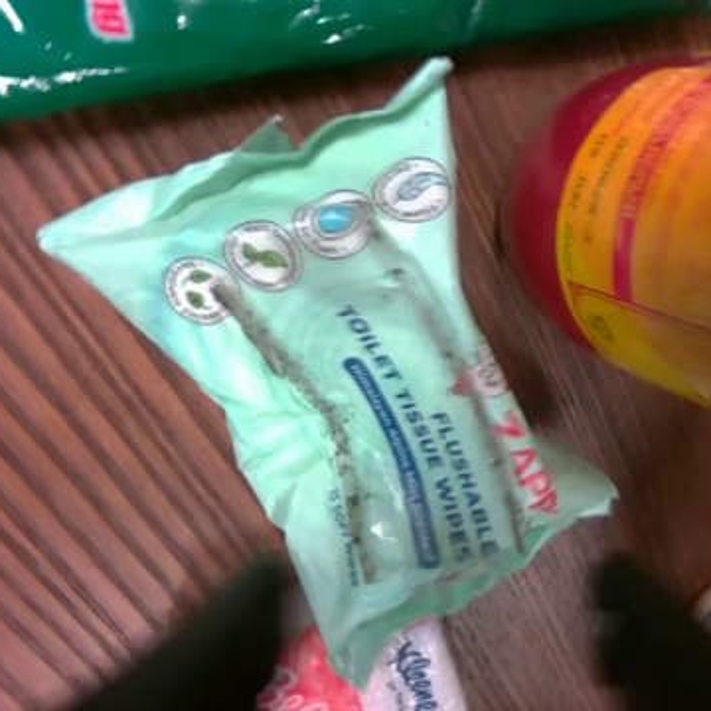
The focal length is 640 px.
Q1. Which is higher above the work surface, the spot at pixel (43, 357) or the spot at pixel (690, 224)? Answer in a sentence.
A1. The one that's higher is the spot at pixel (690, 224).

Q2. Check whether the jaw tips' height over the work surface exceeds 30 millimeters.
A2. Yep

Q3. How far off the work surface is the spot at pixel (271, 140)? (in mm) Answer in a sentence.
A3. The spot at pixel (271, 140) is 20 millimeters above the work surface.

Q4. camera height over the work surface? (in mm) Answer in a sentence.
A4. The camera is 157 millimeters above the work surface.

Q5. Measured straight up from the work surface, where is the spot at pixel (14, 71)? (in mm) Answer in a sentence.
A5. Relative to the work surface, the height of the spot at pixel (14, 71) is 16 millimeters.

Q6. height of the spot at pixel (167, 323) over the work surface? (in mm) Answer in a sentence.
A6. Measured up from the work surface, the spot at pixel (167, 323) is at 28 millimeters.

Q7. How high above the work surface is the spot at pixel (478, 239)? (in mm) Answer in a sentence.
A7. Relative to the work surface, the height of the spot at pixel (478, 239) is 0 millimeters.

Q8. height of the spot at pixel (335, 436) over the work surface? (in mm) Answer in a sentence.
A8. Measured up from the work surface, the spot at pixel (335, 436) is at 33 millimeters.

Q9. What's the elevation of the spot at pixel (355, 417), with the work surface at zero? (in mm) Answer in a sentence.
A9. Relative to the work surface, the height of the spot at pixel (355, 417) is 36 millimeters.

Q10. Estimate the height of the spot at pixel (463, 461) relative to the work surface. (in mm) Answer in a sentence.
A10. The spot at pixel (463, 461) is 40 millimeters above the work surface.

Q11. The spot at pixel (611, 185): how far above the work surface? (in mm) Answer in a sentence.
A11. The spot at pixel (611, 185) is 58 millimeters above the work surface.

